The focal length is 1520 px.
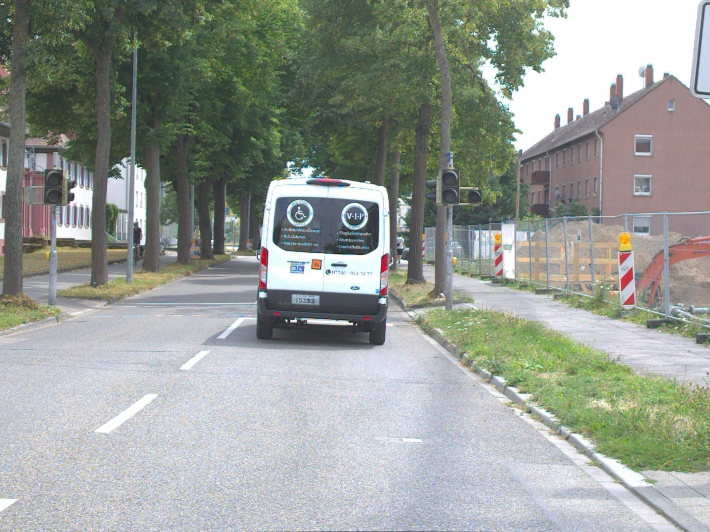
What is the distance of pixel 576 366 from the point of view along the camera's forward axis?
18.9 metres

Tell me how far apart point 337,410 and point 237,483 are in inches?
181

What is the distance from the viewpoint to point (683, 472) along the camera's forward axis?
10.3m

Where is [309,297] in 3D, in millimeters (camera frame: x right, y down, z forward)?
(-660, 449, 22107)

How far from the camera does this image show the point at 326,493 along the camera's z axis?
31.0 ft

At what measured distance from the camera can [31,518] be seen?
824 cm

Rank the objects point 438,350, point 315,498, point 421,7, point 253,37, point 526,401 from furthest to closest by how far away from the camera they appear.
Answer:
point 253,37
point 421,7
point 438,350
point 526,401
point 315,498

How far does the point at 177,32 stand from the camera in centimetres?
3849

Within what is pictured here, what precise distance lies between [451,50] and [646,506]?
27.6 meters

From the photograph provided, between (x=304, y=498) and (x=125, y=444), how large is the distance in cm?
251

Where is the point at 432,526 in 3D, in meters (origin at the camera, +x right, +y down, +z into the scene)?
(0.43, 1.43, 8.39)

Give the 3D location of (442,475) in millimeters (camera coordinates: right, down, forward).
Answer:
(595, 1419, 10363)

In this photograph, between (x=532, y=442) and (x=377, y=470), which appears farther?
(x=532, y=442)

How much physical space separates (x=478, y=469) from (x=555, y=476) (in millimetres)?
546

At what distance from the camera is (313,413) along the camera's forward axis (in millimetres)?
13774

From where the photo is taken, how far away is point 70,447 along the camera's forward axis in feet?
35.8

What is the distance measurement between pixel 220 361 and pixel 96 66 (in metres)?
31.5

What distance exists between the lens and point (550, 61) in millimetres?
42350

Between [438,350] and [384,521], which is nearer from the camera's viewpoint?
[384,521]

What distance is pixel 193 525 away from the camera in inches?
323

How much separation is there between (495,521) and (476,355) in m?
12.6

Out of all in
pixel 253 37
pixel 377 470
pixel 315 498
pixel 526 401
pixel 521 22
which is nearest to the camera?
pixel 315 498

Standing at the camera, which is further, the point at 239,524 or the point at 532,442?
the point at 532,442
